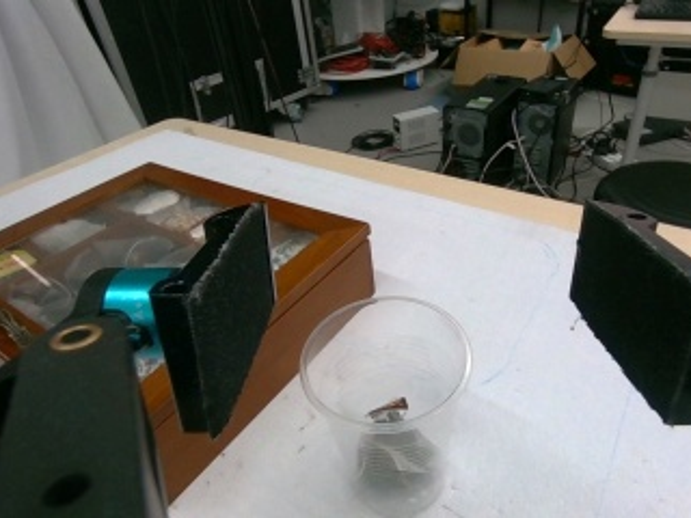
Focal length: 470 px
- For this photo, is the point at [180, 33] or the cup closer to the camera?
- the cup
